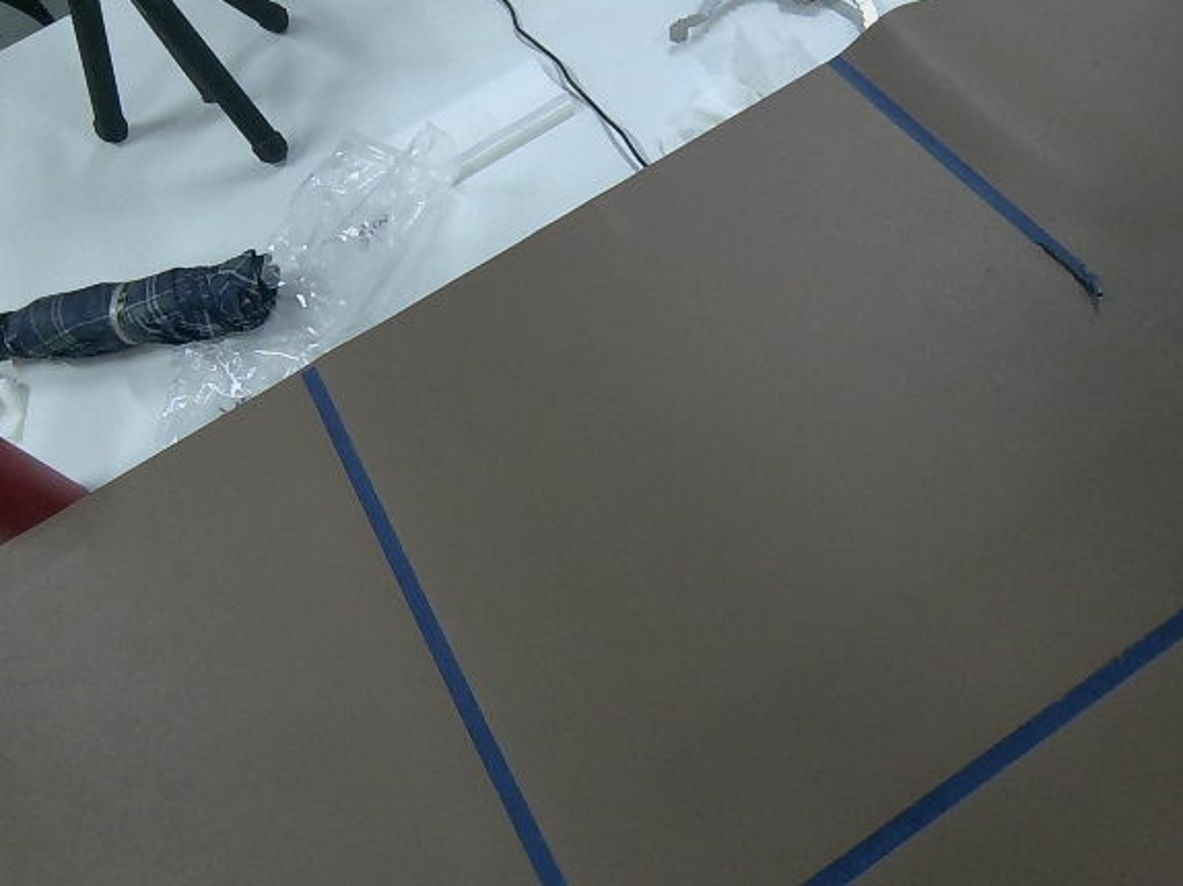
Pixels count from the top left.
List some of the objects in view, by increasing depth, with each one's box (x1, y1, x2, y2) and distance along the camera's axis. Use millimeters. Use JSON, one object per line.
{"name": "red object", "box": [0, 439, 87, 544], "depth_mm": 618}
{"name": "folded plaid umbrella", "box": [0, 251, 278, 361], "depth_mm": 721}
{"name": "clear plastic bag", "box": [163, 126, 458, 443], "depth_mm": 763}
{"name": "clear plastic bag", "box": [662, 25, 820, 155], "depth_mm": 808}

